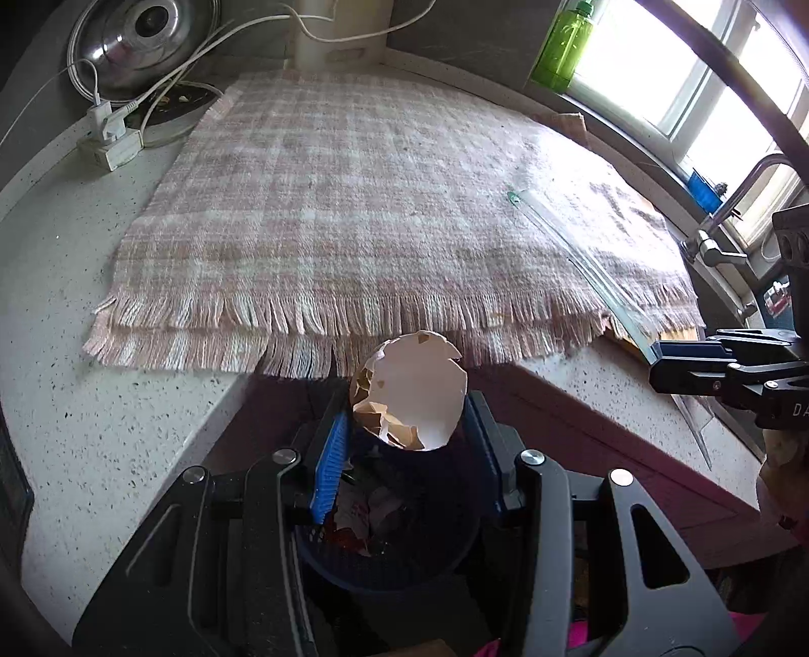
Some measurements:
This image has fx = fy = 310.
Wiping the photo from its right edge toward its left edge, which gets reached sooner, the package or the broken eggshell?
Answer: the package
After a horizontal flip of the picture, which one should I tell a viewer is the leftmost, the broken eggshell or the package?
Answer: the package
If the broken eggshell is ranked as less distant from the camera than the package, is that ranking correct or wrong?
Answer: correct
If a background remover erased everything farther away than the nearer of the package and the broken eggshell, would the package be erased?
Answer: yes
